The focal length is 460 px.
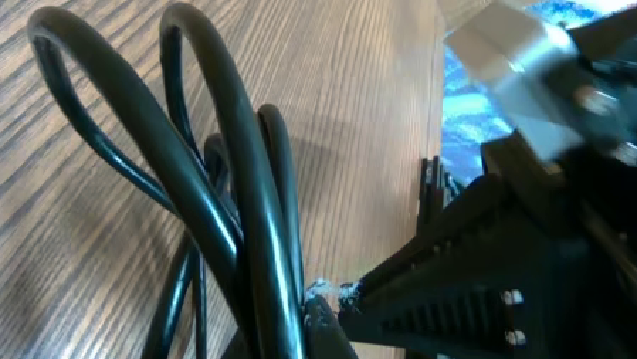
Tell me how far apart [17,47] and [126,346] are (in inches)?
4.67

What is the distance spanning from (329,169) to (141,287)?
7.35 inches

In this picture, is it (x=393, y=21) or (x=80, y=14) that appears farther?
(x=393, y=21)

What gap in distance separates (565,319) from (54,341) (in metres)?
0.171

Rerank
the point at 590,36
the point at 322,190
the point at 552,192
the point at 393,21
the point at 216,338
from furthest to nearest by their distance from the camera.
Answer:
the point at 393,21 > the point at 322,190 > the point at 216,338 > the point at 552,192 > the point at 590,36

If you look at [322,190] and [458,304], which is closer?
[458,304]

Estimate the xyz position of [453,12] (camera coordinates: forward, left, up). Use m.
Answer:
(0.837, -0.247, 0.308)

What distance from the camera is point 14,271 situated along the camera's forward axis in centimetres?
14.7

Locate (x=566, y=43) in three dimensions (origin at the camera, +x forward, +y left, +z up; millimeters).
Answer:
(117, -63, 35)

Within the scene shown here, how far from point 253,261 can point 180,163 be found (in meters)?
0.019

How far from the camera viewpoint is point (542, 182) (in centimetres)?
16.8

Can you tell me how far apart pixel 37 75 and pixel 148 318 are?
0.104 meters

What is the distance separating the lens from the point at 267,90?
0.294 meters

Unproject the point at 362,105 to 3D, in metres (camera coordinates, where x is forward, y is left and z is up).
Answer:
(0.427, -0.040, 0.069)

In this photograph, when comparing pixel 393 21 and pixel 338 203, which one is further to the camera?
pixel 393 21

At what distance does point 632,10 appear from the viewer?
0.114 m

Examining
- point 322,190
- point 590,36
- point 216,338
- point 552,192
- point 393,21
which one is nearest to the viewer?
point 590,36

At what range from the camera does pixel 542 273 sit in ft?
0.488

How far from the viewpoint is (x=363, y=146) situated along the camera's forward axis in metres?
0.413

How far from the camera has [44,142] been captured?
16.2cm

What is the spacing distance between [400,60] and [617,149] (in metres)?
0.451

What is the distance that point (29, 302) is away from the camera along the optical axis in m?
0.149

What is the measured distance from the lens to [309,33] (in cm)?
36.1
